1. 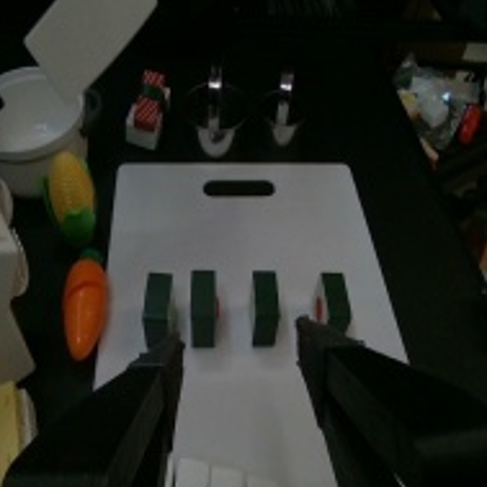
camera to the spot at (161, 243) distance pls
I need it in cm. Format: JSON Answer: {"result_cm": 41.5}
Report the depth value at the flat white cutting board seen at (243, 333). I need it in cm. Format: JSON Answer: {"result_cm": 36.8}
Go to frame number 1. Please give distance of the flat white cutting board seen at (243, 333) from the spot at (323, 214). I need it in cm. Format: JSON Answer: {"result_cm": 15.3}
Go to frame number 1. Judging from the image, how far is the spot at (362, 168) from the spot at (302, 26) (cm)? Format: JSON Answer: {"result_cm": 25.3}
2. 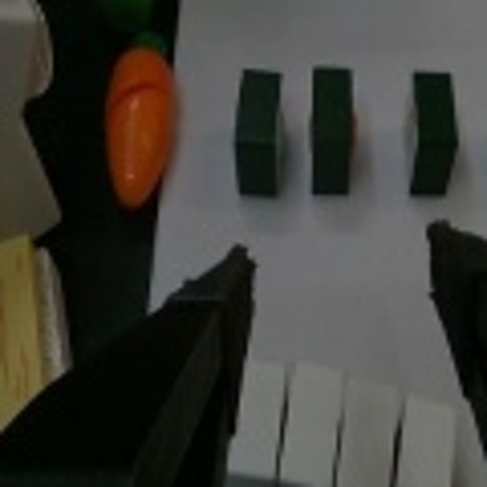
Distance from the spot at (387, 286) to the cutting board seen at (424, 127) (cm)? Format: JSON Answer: {"result_cm": 6.4}
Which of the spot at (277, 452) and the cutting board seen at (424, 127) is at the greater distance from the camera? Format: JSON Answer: {"result": "cutting board seen at (424, 127)"}
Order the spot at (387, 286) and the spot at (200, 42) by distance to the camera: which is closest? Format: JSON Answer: {"result": "spot at (387, 286)"}
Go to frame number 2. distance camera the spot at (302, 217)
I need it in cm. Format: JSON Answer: {"result_cm": 34.3}
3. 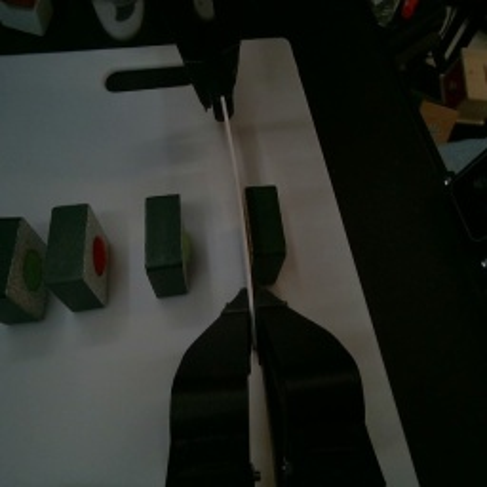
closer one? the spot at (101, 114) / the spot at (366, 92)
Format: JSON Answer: {"result": "spot at (101, 114)"}
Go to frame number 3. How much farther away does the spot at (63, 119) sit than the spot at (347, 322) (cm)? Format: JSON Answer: {"result_cm": 4.4}
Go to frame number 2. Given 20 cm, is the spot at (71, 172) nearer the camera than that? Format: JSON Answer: {"result": false}
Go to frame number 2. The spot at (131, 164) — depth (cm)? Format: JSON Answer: {"result_cm": 33.6}
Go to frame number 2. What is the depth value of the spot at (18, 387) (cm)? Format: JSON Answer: {"result_cm": 28.7}
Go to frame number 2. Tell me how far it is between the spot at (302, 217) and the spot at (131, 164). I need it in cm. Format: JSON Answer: {"result_cm": 9.1}
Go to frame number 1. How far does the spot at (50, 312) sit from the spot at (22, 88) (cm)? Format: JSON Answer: {"result_cm": 22.2}
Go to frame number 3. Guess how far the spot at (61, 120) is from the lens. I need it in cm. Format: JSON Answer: {"result_cm": 24.0}
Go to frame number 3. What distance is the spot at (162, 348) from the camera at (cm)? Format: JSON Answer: {"result_cm": 18.5}
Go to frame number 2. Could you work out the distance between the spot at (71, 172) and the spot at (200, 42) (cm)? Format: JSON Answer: {"result_cm": 9.8}
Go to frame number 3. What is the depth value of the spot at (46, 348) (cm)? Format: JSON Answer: {"result_cm": 18.1}
